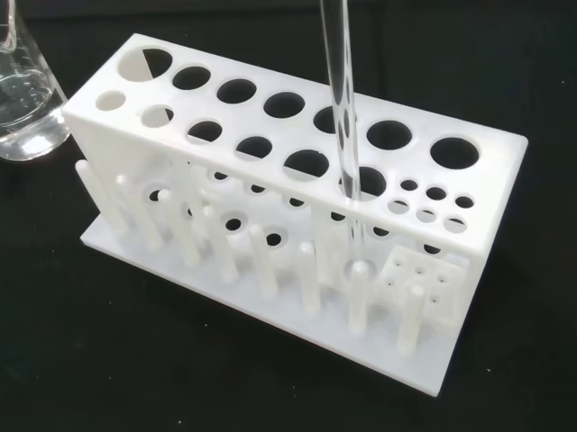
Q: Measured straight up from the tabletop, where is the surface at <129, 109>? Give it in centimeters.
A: 8.9
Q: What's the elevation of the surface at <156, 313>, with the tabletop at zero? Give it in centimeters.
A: 0.0
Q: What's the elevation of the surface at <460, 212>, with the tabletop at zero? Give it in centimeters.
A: 9.0
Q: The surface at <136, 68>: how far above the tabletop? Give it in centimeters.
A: 7.5
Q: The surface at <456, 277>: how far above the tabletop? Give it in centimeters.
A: 1.9
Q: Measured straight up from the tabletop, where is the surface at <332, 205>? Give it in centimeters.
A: 8.9
